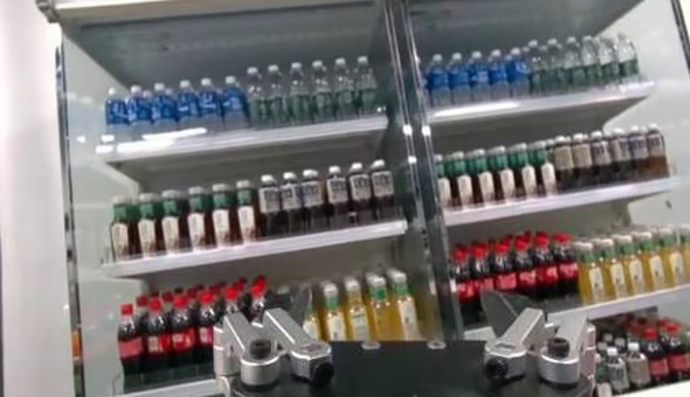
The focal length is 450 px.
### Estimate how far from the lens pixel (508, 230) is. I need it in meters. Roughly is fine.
1.7 meters.

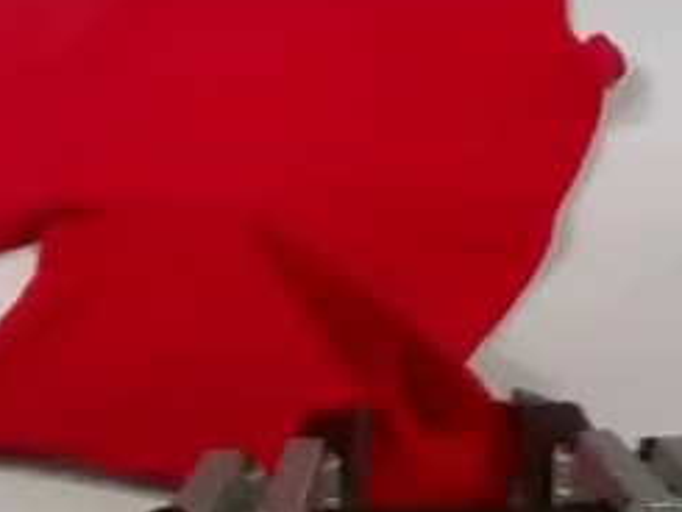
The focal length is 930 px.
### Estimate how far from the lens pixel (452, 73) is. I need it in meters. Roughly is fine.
0.4 meters.

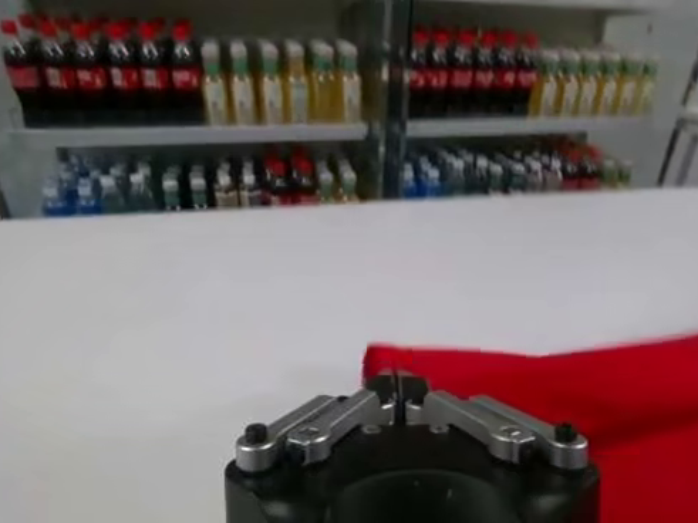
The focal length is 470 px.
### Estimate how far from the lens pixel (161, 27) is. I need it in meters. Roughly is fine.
1.2 meters.

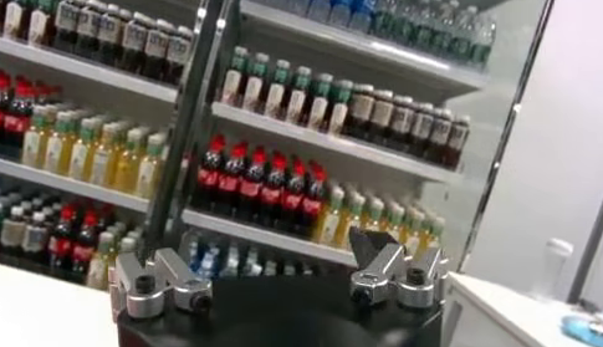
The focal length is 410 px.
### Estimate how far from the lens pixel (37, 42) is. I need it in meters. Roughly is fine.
1.2 meters.

